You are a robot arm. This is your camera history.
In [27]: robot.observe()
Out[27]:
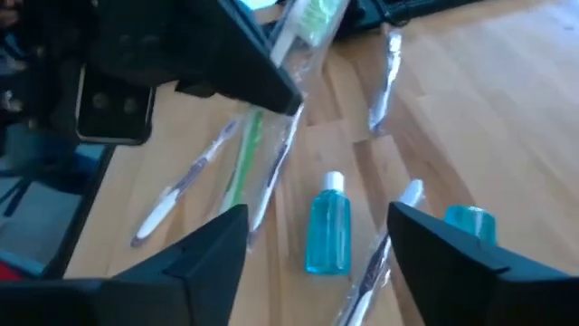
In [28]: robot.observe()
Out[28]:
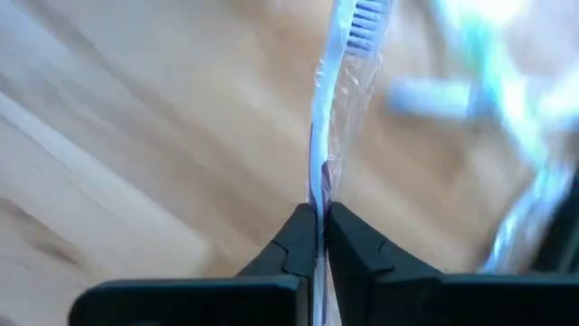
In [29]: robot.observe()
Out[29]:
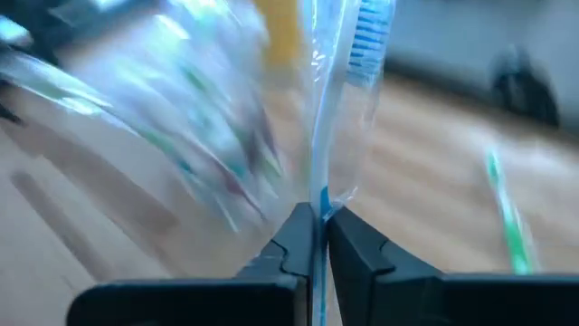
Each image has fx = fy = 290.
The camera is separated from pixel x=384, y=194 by 0.298 m.
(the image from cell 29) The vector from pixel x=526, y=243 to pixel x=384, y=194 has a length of 0.129 m.
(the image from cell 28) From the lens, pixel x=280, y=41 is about 0.198 m away.
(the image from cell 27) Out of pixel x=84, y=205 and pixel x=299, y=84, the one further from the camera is pixel x=84, y=205.
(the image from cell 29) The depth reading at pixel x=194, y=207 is 0.302 m.
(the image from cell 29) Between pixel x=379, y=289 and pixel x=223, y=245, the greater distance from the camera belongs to pixel x=223, y=245.
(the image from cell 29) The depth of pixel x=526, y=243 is 0.257 m.
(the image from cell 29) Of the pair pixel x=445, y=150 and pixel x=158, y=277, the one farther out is pixel x=445, y=150.
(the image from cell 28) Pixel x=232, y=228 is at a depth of 0.176 m.
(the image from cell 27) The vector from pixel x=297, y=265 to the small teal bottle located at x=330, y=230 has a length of 0.042 m.
